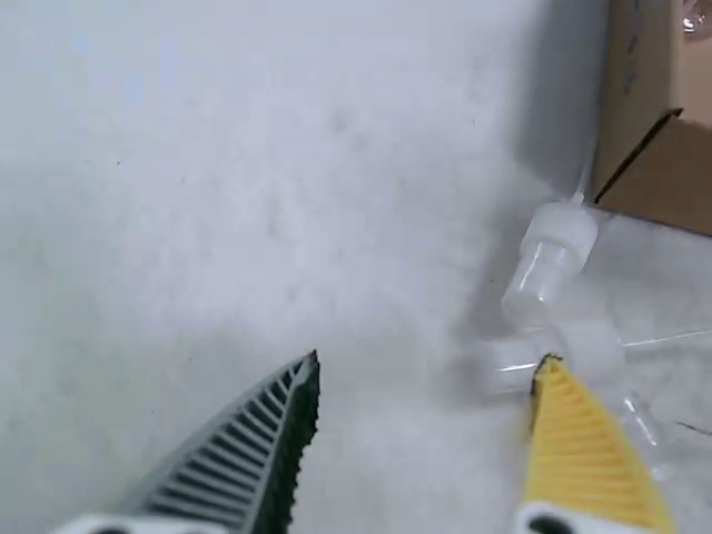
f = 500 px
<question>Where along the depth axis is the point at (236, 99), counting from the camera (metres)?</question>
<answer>Around 0.204 m.</answer>
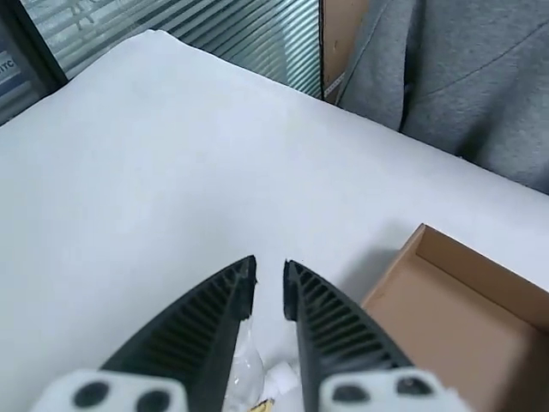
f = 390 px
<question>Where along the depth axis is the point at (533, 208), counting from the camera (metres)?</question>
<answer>Around 0.416 m.</answer>
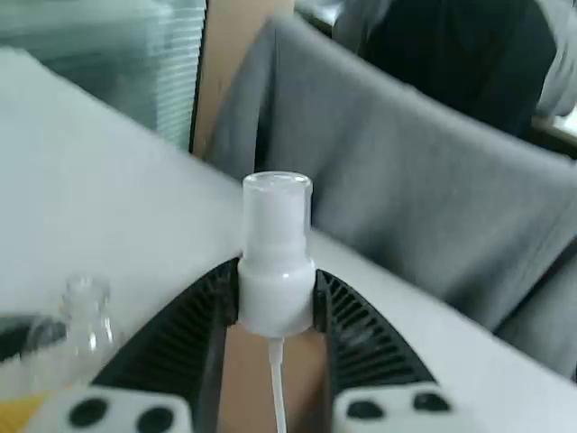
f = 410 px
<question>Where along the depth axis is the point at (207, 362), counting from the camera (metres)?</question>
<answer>Around 0.090 m.</answer>
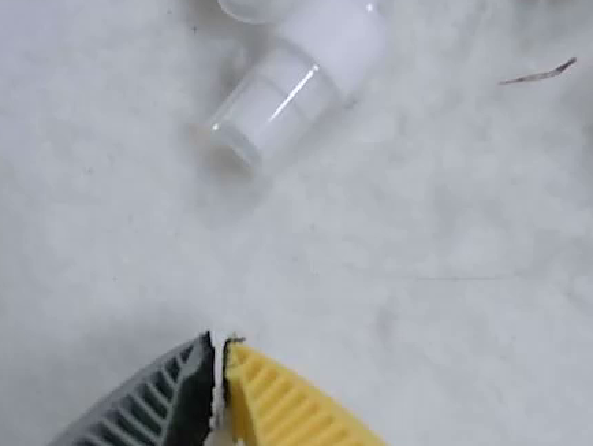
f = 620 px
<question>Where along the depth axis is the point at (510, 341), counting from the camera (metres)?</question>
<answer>Around 0.137 m.</answer>
